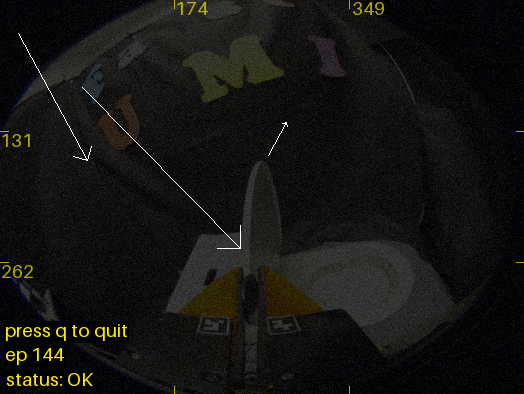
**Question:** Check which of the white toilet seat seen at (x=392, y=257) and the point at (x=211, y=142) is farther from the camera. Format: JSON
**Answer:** {"estimate": "point at (x=211, y=142)"}

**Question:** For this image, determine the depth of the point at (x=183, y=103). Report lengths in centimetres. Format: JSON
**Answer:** {"estimate_cm": 66.7}

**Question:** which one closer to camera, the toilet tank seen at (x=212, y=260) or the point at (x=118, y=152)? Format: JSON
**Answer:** {"estimate": "toilet tank seen at (x=212, y=260)"}

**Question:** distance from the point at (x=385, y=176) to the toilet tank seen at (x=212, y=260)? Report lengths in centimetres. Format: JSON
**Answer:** {"estimate_cm": 104.5}

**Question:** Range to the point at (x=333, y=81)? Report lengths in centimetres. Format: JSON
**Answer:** {"estimate_cm": 61.7}

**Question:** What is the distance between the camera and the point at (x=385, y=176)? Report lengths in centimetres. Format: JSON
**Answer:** {"estimate_cm": 87.0}

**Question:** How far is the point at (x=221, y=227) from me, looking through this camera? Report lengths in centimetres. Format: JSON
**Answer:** {"estimate_cm": 114.6}

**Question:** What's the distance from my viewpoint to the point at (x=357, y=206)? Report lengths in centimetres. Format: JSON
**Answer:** {"estimate_cm": 106.4}

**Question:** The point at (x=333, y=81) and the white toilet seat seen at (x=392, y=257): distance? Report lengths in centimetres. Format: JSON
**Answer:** {"estimate_cm": 89.9}

